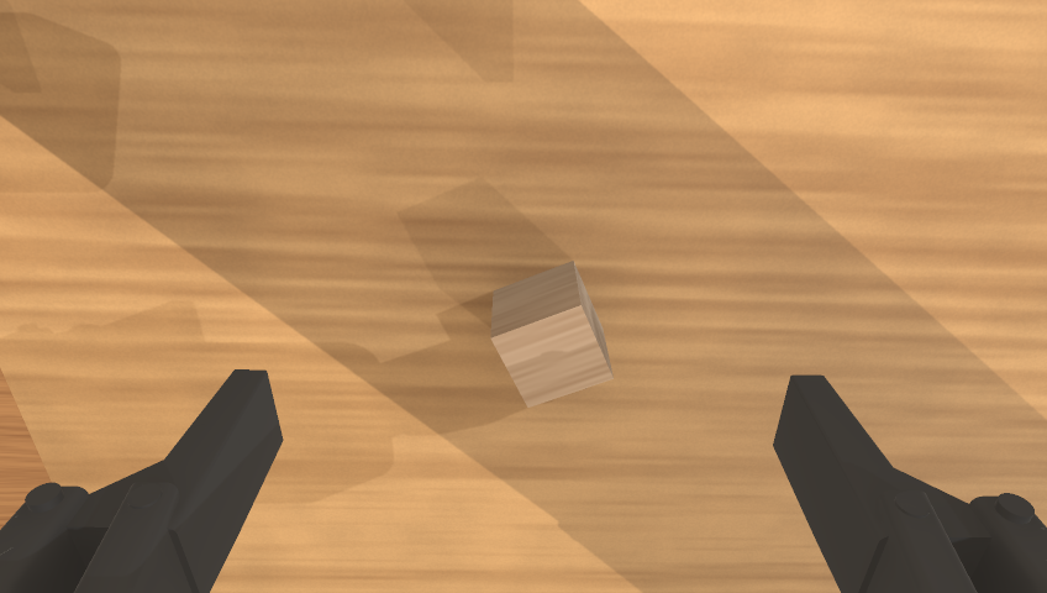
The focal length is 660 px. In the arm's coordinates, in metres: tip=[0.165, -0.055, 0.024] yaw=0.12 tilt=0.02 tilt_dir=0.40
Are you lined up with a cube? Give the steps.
Cube: at (550, 335)
Spot straight below the gripper: (524, 273)
Error right in the image ≈ 0.006 m
Error up in the image ≈ -0.005 m
Image right, in the arm's axes = (cos(yaw), sin(yaw)) = (cos(0.12), sin(0.12)) = (0.993, 0.120)
Image up, in the arm's axes = (-sin(yaw), cos(yaw)) = (-0.120, 0.993)
Move = error right × image right + error up × image up = 0.006 × (0.993, 0.120) + (-0.005) × (-0.120, 0.993) = (0.007, -0.004) m
New position = tip + move = (0.165, -0.055) + (0.007, -0.004) = (0.172, -0.059) m
Length of the move = √(0.007² + (-0.004)²) = 0.008 m
Lined up (within 0.02 m)? 0.008 < 0.02, so yes
